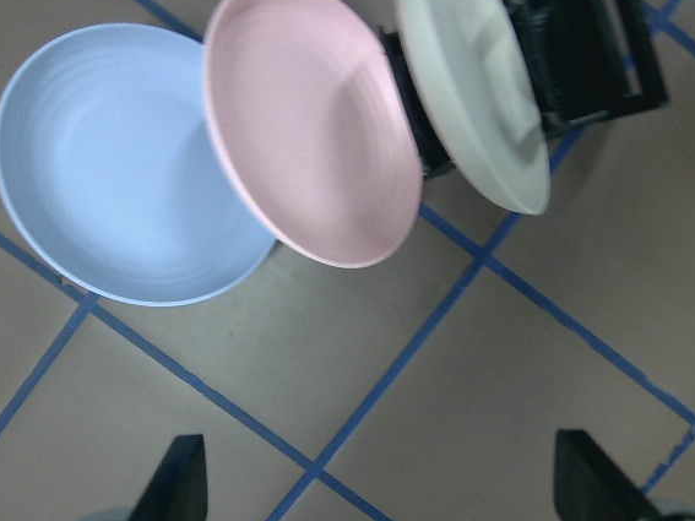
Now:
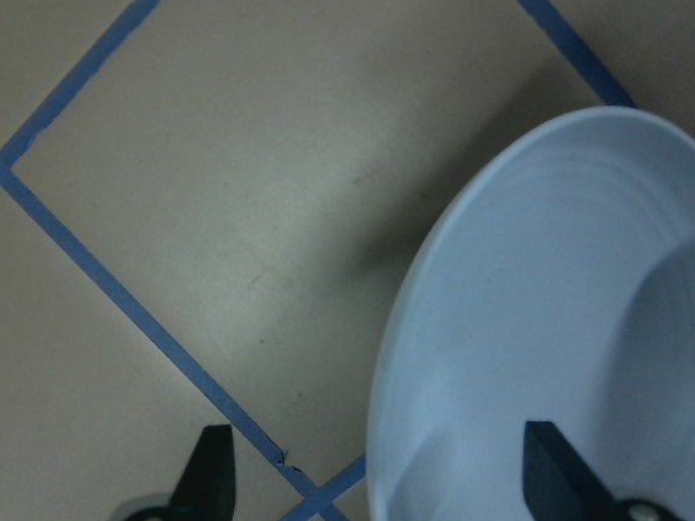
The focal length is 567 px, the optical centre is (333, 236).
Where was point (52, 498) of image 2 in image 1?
out of view
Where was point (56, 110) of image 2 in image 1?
out of view
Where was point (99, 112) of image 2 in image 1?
out of view
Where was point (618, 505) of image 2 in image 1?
on the gripper
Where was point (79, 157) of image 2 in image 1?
out of view
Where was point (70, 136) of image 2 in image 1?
out of view
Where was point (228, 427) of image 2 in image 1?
on the gripper
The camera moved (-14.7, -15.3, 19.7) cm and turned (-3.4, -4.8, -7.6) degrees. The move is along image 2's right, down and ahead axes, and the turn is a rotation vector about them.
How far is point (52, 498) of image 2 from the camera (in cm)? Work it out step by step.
Same point in image 1: out of view, so can't triangulate
Depth ≈ 30.2 cm
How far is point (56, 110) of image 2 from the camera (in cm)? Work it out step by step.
Same point in image 1: out of view, so can't triangulate
Depth ≈ 26.3 cm
